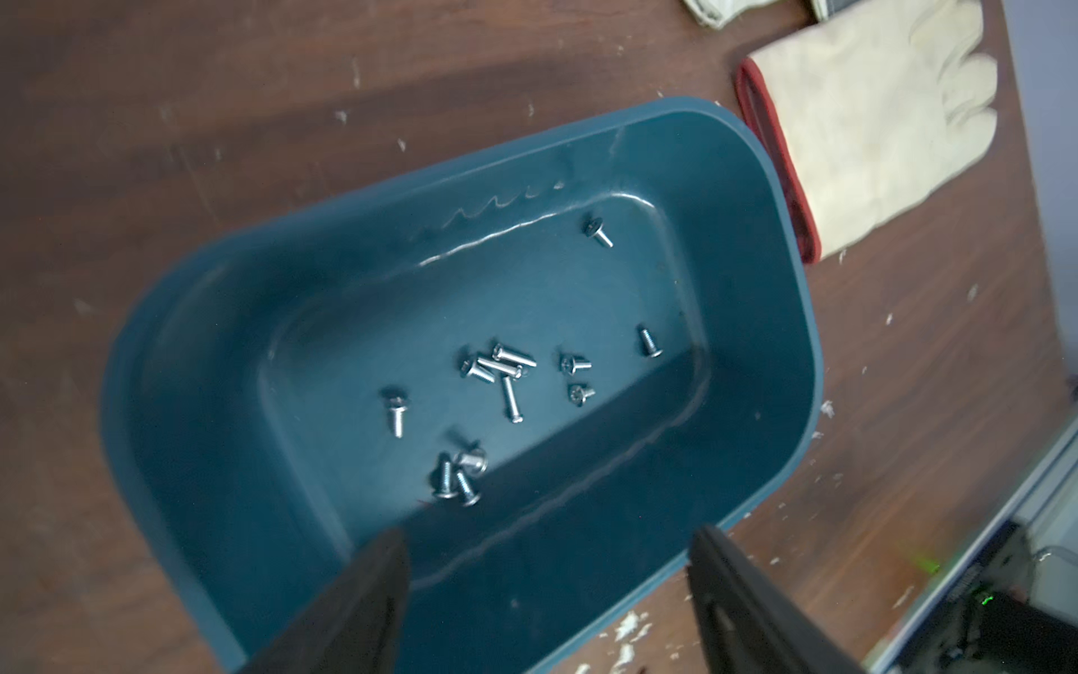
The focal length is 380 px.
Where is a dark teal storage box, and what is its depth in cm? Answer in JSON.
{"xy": [342, 303], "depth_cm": 16.6}
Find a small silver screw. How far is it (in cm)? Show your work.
Pixel: (507, 380)
Edges: (504, 376), (517, 422)
Size in pixels = sqrt((517 - 504)**2 + (422 - 376)**2) = 48 px
Physical size ~ 2.3 cm
Depth = focal length * physical size / size in pixels = 380 * 2.3 / 48 = 18.2 cm
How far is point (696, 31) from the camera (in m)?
0.225
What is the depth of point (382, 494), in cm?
17.4
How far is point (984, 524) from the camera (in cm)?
36.0
